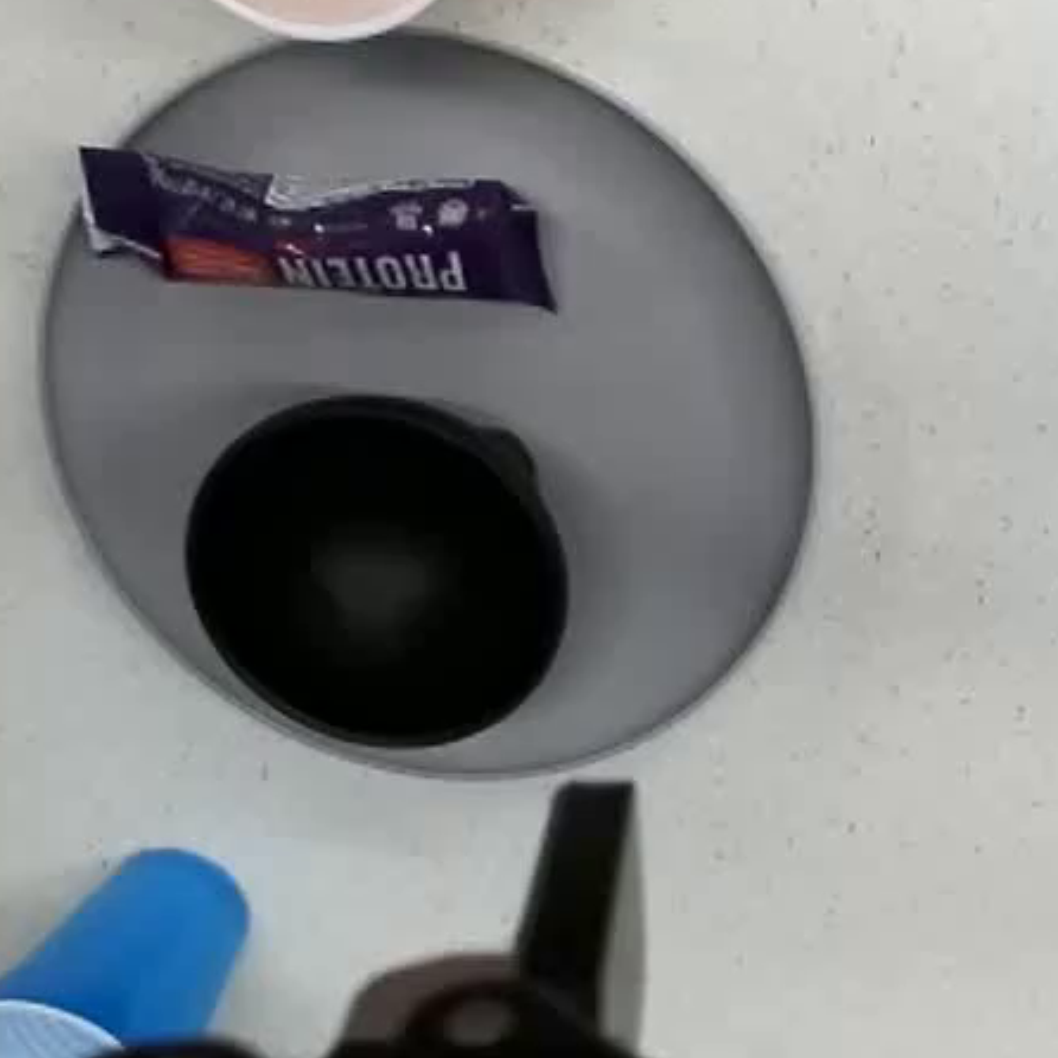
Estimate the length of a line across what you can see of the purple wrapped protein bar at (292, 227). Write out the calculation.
Real size: about 14.6 cm
Opposite edges: (81, 209), (540, 248)
Size in pixels = sqrt((540 - 81)^2 + (248 - 209)^2) = 461 px
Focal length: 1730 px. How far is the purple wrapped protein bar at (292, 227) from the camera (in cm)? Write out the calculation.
Depth = focal length * real size / size in pixels = 1730 * 14.6 / 461 = 54.8 cm
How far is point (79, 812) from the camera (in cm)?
68.4
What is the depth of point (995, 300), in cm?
56.2
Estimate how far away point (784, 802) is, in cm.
65.5
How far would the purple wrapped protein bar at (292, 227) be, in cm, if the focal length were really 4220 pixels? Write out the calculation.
Depth = focal length * real size / size in pixels = 4220 * 14.6 / 461 = 133.6 cm
